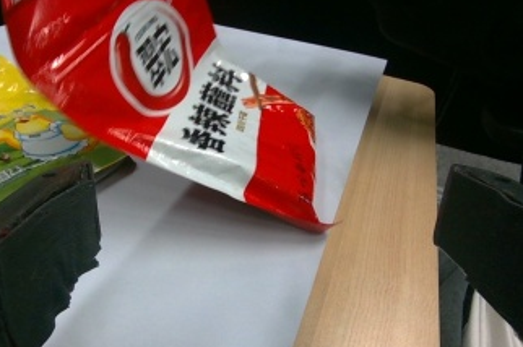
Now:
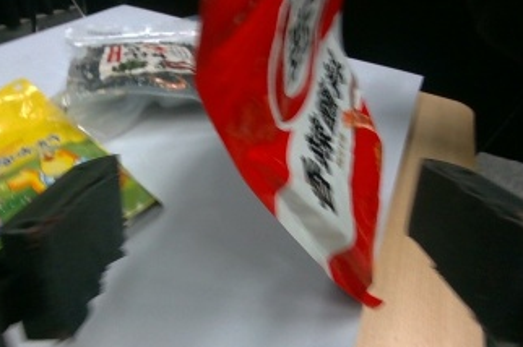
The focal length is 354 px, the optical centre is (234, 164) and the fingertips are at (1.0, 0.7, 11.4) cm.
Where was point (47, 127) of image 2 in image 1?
[23, 98]
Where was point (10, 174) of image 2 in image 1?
out of view
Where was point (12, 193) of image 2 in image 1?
out of view
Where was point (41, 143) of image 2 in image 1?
[16, 111]
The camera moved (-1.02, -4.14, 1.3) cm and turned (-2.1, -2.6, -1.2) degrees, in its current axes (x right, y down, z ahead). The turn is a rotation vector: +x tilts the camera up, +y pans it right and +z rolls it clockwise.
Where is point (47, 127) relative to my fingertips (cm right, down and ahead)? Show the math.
In image 1: (23, 98)
Lens distortion: small
With the camera's turn undone = (23, 98) rotated by (2.1, 2.6, 1.2) degrees = (44, 82)
Disparity in y = 82 - 127 = -45 px
Pixels from centre = 82 - 164 = -82 px
Depth = (focal length * move down - pixels from centre * move ahead) / disparity = (354 * (-4.14) - (-82) * 1.3) / (-45) = (-1465.56 - (-106.6)) / (-45) = -1358.96 / (-45) = 30.2 cm
Right of the camera = (x - centre x) * depth / focal length = (47 - 234) * 30.2 / 354 = -16.0 cm
Down from the camera = (y - centre y) * depth / focal length = (127 - 164) * 30.2 / 354 = -3.2 cm
Offset = (right, down, depth) - fingertips = (-16.0, -3.2, 30.2) - (1.0, 0.7, 11.4) = (-17.0, -3.9, 18.8) cm
Between the fingers? no
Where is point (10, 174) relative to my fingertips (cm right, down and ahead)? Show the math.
In image 1: out of view, so can't triangulate
Depth ≈ 23.9 cm
Right of the camera = (x - centre x) * depth / focal length = (10 - 234) * 23.9 / 354 = -15.1 cm
Down from the camera = (y - centre y) * depth / focal length = (174 - 164) * 23.9 / 354 = 0.7 cm
Offset = (right, down, depth) - fingertips = (-15.1, 0.7, 23.9) - (1.0, 0.7, 11.4) = (-16.1, 0.0, 12.5) cm
Between the fingers? no
